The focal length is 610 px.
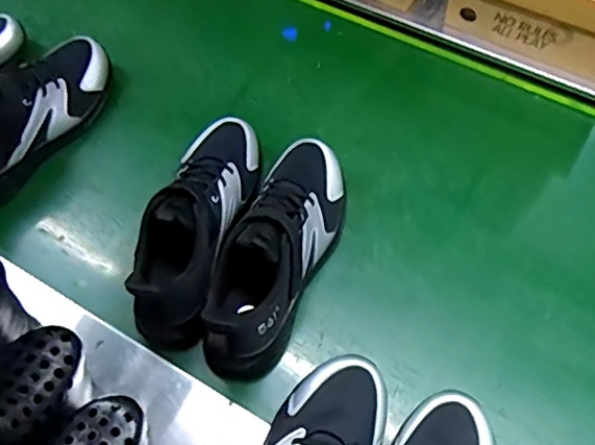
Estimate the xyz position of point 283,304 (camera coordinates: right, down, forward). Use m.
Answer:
(-0.014, 0.083, 0.614)

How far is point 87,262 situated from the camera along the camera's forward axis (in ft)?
2.446

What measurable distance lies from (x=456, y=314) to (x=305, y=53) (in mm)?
438

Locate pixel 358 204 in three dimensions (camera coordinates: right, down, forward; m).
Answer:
(0.076, -0.022, 0.748)

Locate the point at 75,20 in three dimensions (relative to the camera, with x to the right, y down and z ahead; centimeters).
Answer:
(-34.7, -31.6, 94.7)

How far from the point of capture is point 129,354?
25.52 inches

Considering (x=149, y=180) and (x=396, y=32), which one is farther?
(x=396, y=32)

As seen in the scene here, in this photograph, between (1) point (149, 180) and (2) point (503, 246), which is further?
(1) point (149, 180)

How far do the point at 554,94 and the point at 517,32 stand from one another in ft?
0.348

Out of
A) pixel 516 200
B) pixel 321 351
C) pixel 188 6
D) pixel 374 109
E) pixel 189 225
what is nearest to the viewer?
pixel 189 225

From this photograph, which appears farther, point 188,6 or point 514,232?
point 188,6

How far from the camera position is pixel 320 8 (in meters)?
0.914

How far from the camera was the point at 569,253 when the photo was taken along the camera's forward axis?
695mm

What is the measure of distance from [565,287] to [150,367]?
0.464 m

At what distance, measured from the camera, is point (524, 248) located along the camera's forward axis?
0.703 m

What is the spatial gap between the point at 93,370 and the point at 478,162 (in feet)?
1.715

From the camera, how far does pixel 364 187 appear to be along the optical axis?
2.502ft

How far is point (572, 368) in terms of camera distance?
2.086 feet

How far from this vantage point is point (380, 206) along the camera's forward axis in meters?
0.746

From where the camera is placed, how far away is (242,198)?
0.710 metres

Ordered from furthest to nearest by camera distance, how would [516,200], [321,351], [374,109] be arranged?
1. [374,109]
2. [516,200]
3. [321,351]

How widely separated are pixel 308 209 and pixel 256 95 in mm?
261

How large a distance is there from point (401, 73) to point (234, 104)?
24.2 centimetres
